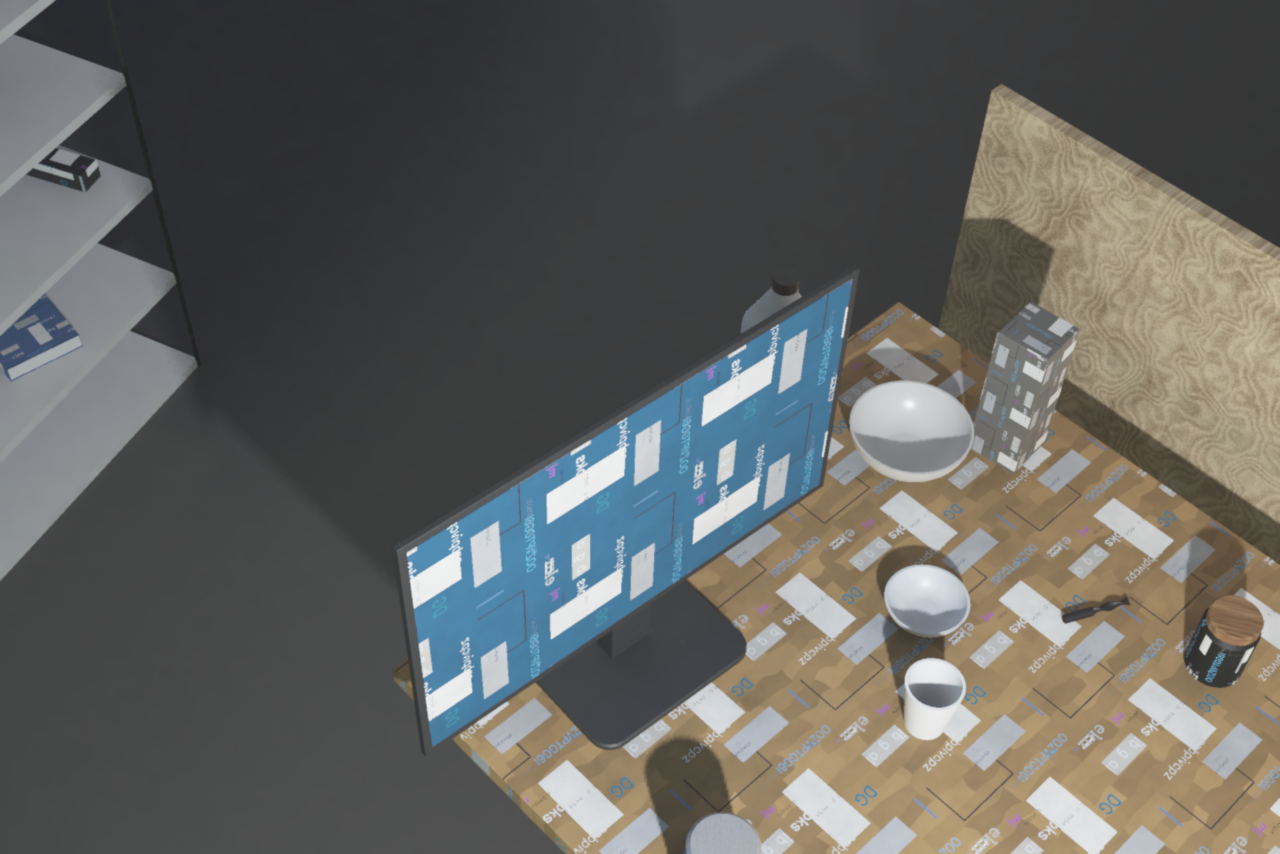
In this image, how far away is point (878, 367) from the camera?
222.7 centimetres

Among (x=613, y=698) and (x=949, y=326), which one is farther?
(x=949, y=326)

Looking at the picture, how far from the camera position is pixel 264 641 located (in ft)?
9.097

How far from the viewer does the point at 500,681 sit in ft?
5.712

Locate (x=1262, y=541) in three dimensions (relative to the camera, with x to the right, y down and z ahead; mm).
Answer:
(816, 150, 2225)

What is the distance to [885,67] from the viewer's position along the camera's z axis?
12.522ft

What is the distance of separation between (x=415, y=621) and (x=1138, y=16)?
2.996 m

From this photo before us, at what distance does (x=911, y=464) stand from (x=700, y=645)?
0.387 metres

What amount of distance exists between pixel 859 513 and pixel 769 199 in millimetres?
1559

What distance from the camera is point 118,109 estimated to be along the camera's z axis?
3656 millimetres

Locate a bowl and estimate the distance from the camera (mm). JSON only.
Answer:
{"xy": [911, 430], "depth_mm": 2150}

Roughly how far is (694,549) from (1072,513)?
1.701 ft

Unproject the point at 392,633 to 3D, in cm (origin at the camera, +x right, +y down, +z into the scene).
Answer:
(-40.7, 33.9, 278.9)

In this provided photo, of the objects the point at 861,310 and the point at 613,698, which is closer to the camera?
the point at 613,698

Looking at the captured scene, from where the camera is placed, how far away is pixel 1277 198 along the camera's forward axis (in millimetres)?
3555

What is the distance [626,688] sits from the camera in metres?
1.883

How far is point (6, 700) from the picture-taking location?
2.689m

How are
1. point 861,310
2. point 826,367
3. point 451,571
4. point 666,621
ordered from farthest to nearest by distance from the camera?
point 861,310 > point 666,621 > point 826,367 > point 451,571
